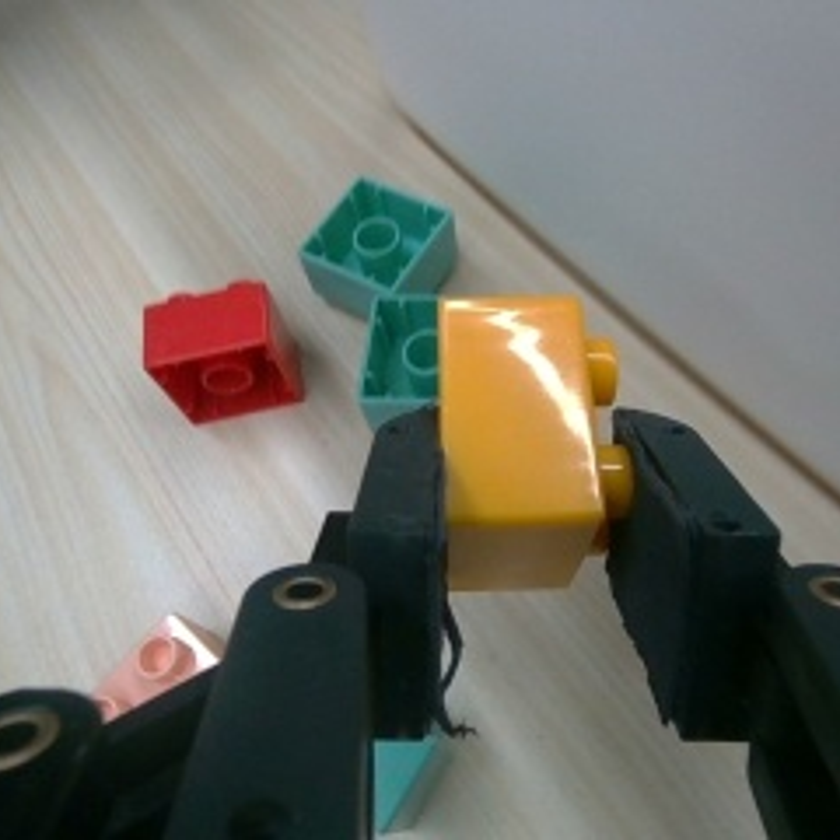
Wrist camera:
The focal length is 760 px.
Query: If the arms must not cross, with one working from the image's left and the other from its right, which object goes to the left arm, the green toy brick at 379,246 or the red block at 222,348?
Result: The red block.
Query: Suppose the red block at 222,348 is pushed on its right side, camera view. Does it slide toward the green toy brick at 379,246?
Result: No.
